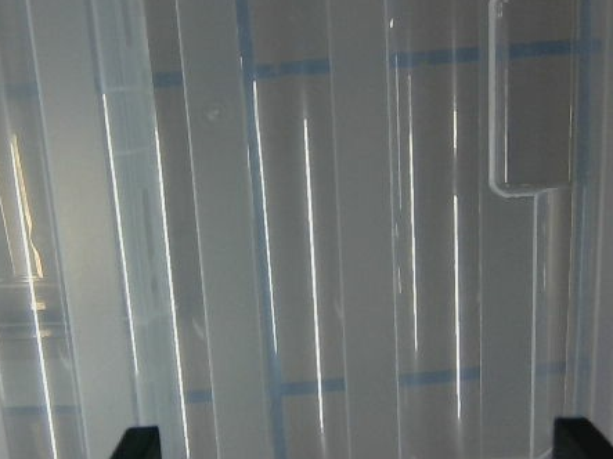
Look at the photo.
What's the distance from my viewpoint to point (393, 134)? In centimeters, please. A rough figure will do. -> approximately 45 centimeters
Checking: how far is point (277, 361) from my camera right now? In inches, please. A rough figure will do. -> approximately 19 inches
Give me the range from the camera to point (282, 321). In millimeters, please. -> approximately 485 millimeters
